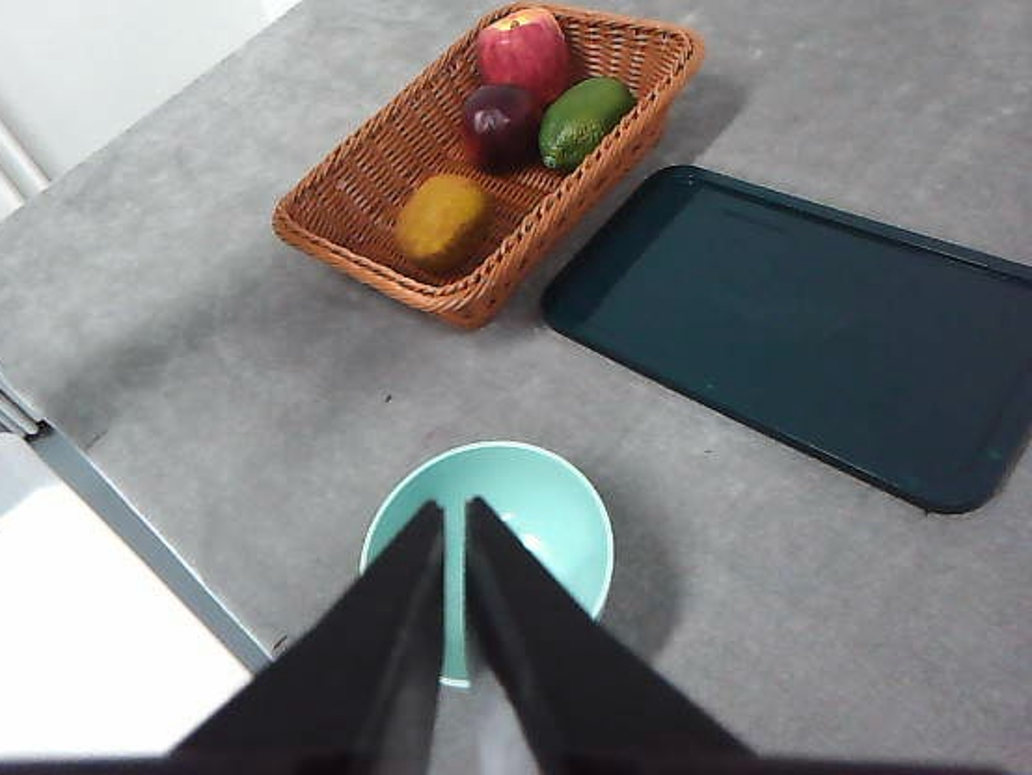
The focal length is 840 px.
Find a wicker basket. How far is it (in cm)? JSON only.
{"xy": [338, 215], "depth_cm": 61.8}
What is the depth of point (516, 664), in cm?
8.0
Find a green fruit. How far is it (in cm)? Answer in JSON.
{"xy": [591, 108], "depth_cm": 56.9}
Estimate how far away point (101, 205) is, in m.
0.764
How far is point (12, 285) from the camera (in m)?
0.720
